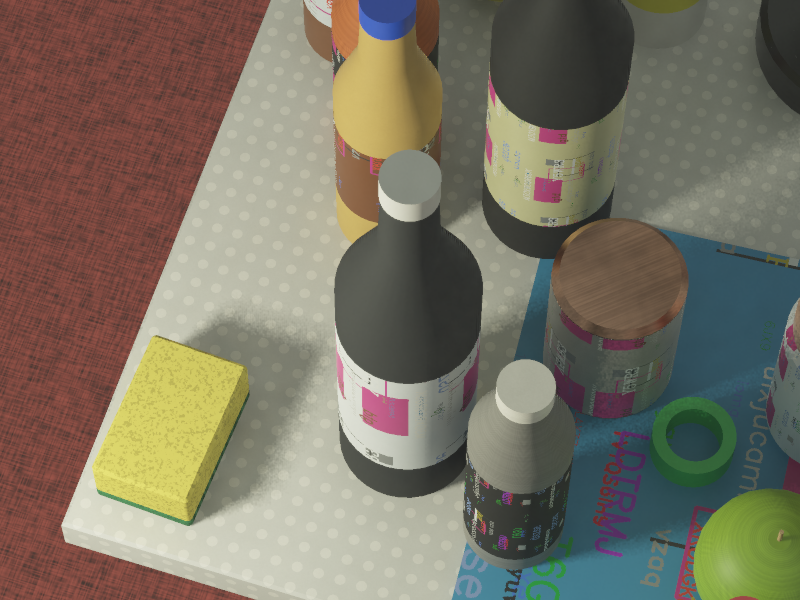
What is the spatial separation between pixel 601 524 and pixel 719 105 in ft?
0.925

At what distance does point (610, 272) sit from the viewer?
1.630m

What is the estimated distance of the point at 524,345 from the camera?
5.684 feet

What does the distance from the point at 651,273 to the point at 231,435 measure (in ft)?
0.850

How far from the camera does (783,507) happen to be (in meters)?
1.609

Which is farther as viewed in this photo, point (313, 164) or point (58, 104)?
point (58, 104)

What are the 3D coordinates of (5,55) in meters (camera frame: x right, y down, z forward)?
(-0.361, -0.224, 2.767)

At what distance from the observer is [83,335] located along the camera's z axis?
264.0 cm

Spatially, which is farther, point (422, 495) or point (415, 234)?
point (422, 495)

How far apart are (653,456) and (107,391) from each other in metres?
1.003

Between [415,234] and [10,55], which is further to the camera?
[10,55]

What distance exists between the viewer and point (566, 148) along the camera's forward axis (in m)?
1.642

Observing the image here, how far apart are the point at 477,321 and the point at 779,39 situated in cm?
34.4

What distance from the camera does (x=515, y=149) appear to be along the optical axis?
5.440ft

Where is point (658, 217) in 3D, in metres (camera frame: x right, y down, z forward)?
(0.151, -0.048, 1.772)

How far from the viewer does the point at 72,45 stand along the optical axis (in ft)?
9.095

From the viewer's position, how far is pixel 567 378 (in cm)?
168.3
